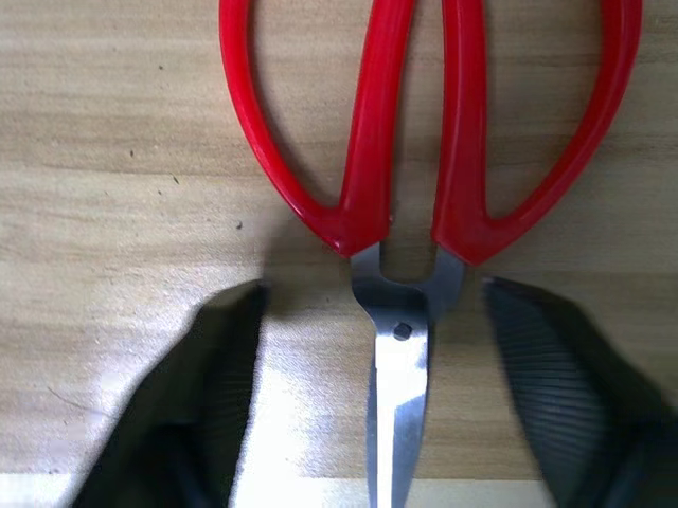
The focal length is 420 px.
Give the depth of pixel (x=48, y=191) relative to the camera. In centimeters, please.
Approximately 10.4 cm.

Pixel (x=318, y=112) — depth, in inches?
Approximately 4.0 in.

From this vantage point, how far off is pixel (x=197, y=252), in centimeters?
Approximately 10.6 cm.

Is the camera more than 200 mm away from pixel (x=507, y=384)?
No.

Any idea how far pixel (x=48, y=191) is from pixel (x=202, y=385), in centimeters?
Approximately 7.5 cm.

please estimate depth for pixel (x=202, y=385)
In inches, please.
Approximately 2.6 in.

